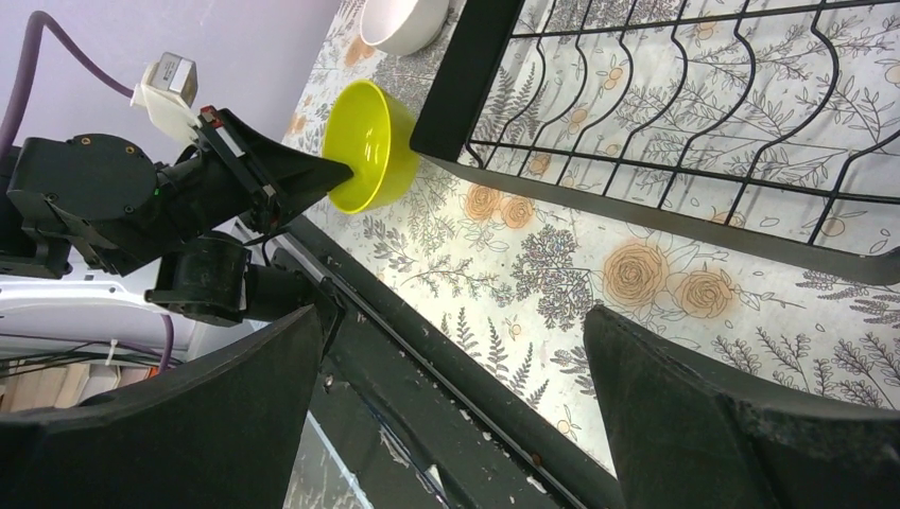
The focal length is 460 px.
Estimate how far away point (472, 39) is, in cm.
34.8
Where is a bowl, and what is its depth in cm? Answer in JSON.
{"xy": [365, 143], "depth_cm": 43.6}
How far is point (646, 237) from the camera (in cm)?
27.8
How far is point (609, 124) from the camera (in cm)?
31.4
